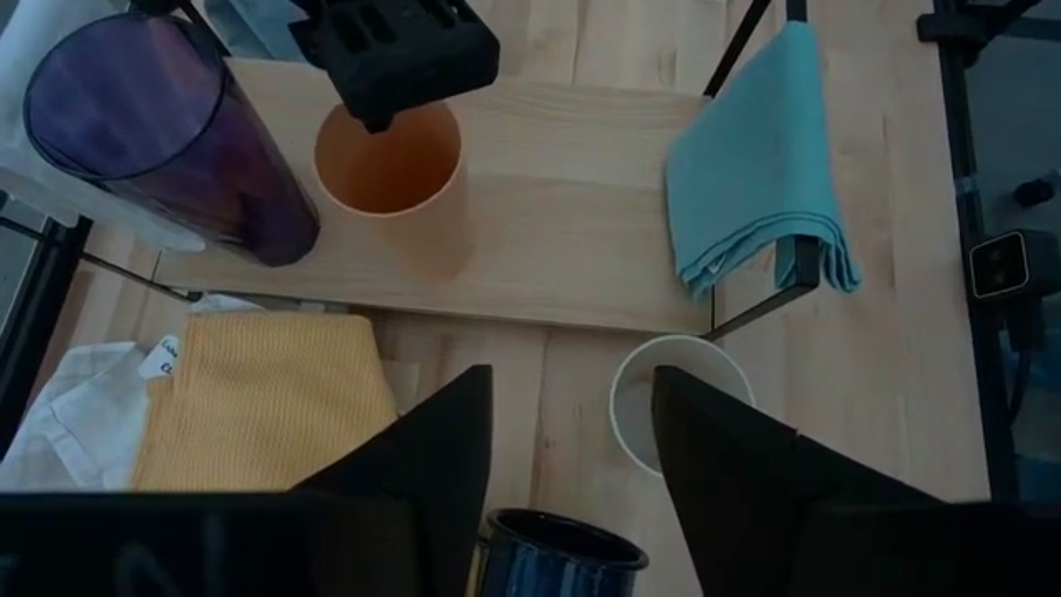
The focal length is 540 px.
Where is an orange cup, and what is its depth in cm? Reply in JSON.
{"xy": [392, 174], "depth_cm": 32.1}
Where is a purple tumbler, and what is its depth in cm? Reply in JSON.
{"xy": [145, 125], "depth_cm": 28.9}
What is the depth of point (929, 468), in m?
0.398
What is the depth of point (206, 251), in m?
0.389
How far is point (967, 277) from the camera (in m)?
0.431
